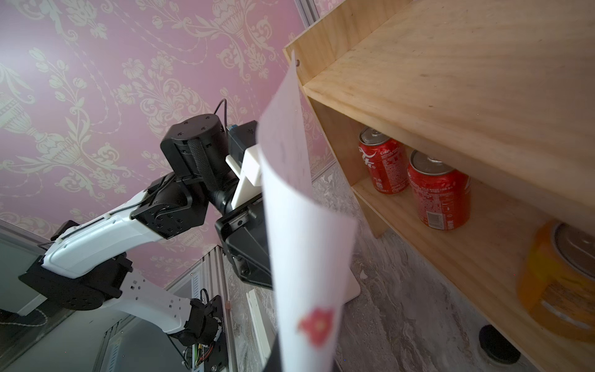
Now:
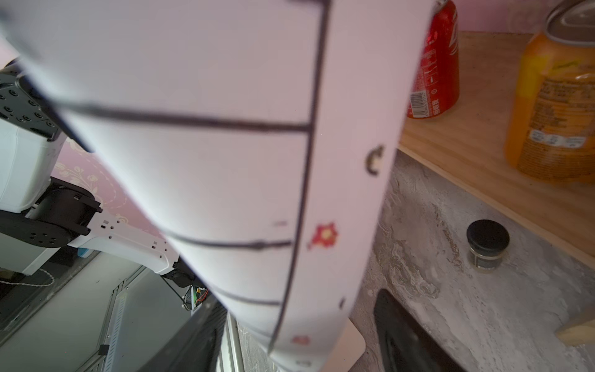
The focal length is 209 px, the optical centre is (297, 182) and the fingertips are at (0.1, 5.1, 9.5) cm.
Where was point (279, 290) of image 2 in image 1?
out of view
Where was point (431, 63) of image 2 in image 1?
[449, 199]
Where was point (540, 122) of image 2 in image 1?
[551, 301]
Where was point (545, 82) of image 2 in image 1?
[555, 282]
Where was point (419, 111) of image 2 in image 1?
[434, 224]
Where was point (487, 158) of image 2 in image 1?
[499, 288]
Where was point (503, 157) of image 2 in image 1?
[515, 293]
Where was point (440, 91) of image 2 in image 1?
[454, 216]
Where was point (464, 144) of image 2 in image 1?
[477, 266]
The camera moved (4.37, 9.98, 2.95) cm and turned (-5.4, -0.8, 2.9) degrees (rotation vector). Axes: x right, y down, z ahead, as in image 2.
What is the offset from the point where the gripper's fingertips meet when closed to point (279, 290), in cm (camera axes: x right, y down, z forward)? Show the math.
In image 1: out of view, so can't triangulate
Depth by eye ≈ 6.5 cm
Right of the camera ≈ -0.6 cm
Down from the camera ≈ 3.1 cm
Offset = (right, down, depth) − fingertips = (-0.6, 3.1, 6.5) − (0.1, 5.1, 9.5) = (-0.7, -2.0, -3.0) cm
Between the fingers? no
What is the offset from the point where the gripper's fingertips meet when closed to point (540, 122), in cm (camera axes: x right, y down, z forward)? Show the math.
In image 1: (551, 301)
Lens distortion: small, but non-square pixels can throw off triangulation
Depth by eye ≈ 14.1 cm
Right of the camera ≈ 16.5 cm
Down from the camera ≈ -3.8 cm
Offset = (right, down, depth) − fingertips = (16.5, -3.8, 14.1) − (0.1, 5.1, 9.5) = (16.4, -8.9, 4.6) cm
Between the fingers? no
